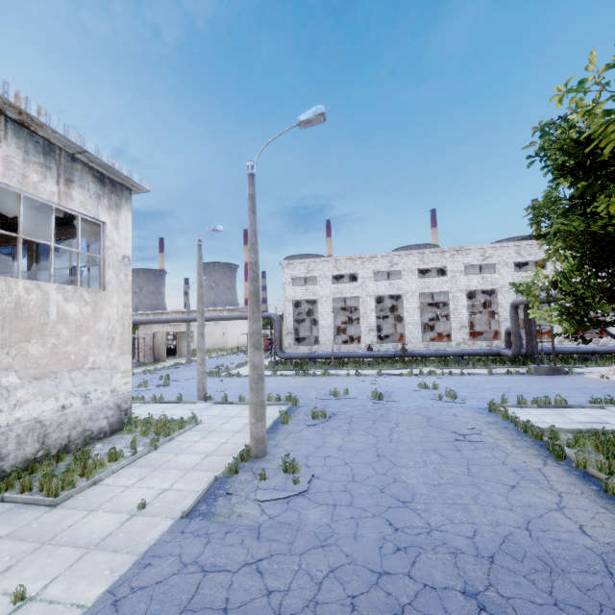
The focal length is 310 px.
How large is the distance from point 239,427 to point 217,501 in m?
5.17

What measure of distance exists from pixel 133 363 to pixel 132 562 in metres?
32.5

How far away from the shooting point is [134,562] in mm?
5027

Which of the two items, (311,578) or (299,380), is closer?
(311,578)

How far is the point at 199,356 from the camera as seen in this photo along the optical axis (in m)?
16.5

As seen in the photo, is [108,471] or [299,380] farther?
[299,380]

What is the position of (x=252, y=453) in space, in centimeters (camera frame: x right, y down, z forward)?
(-160, 423, 893)

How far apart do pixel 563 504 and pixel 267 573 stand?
5936mm

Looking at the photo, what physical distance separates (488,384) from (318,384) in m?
10.1

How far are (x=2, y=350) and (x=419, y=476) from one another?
1133 cm

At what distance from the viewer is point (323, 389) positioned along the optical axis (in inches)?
726

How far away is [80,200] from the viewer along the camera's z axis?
35.2 ft

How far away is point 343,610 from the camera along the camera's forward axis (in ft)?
13.2

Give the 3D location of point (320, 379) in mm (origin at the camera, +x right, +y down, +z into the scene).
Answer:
(939, 5184, 22266)

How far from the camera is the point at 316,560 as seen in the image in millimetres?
4918

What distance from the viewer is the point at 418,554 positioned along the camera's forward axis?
4957 mm

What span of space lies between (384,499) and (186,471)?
518cm

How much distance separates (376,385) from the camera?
748 inches

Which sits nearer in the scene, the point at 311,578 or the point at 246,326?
the point at 311,578

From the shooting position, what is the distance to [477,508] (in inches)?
241

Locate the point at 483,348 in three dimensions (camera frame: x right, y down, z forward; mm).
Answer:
(17409, 4032, 30359)

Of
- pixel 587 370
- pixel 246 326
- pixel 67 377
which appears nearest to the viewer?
pixel 67 377

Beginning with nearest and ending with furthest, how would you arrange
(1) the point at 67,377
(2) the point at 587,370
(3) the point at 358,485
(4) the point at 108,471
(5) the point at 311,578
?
1. (5) the point at 311,578
2. (3) the point at 358,485
3. (4) the point at 108,471
4. (1) the point at 67,377
5. (2) the point at 587,370
